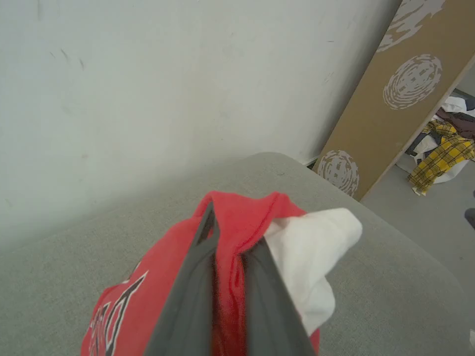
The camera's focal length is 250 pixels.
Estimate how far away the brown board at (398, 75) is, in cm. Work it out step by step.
Physical size: about 22.1 cm
Edges: (372, 58), (439, 102)
Apparent size = sqrt((439 - 372)^2 + (102 - 58)^2) = 80 px
Distance from the camera = focal length * physical size / apparent size = 250 * 22.1 / 80 = 69.1 cm
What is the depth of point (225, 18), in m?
0.396
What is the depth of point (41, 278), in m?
0.282
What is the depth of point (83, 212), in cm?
47.2
